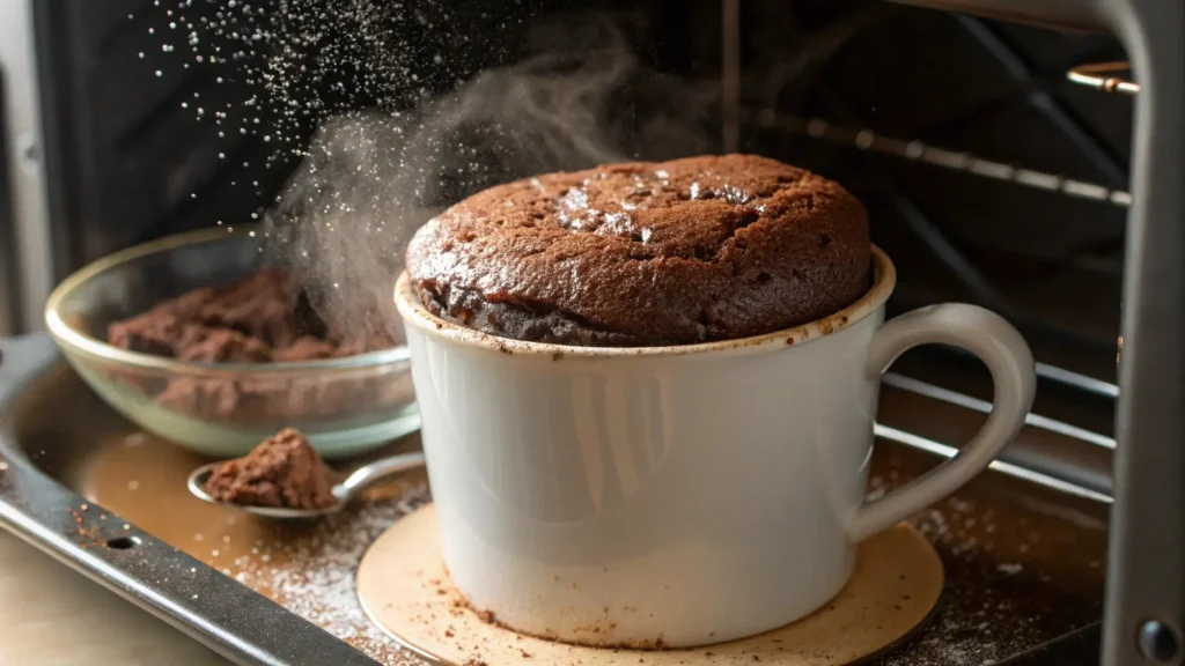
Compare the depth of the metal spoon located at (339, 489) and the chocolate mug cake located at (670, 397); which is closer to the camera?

the chocolate mug cake

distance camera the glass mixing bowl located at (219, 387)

around 53.5 cm

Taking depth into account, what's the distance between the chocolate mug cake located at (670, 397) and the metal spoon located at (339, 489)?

around 13.3 cm

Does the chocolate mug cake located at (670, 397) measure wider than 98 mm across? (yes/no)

yes

